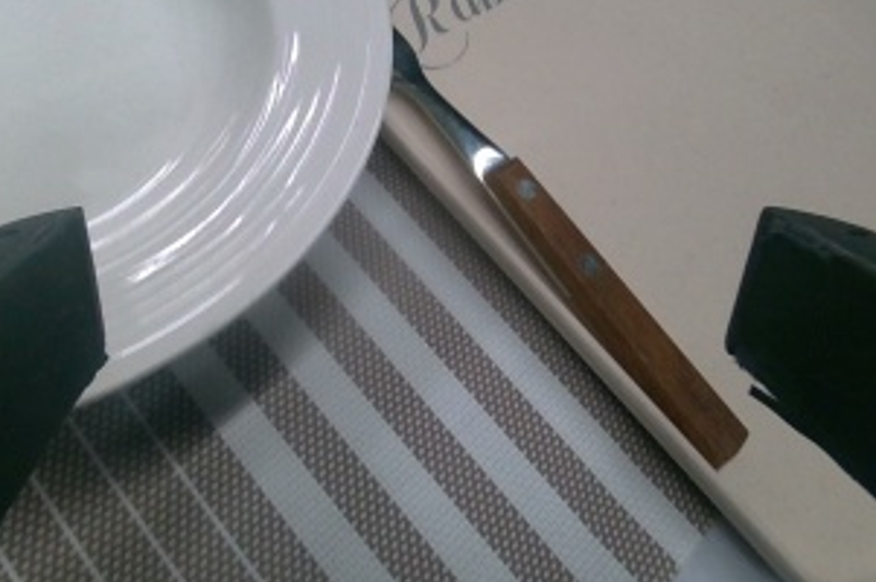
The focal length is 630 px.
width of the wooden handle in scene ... 14 mm
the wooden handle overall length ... 96 mm
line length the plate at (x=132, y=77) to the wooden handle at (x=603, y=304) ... 146 mm
